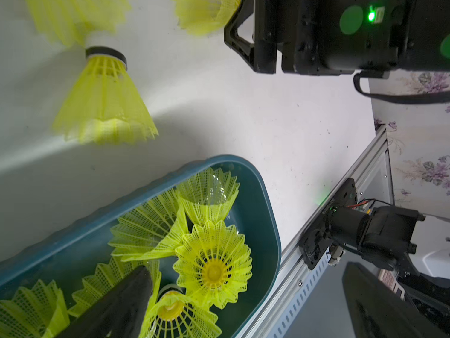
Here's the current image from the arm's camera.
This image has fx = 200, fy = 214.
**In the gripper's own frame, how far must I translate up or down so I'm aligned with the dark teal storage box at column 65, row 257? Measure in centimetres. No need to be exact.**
Down 5 centimetres

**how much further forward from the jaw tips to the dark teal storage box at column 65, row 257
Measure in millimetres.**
49 millimetres

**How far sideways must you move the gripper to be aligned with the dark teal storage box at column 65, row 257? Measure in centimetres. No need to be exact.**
Left 15 centimetres

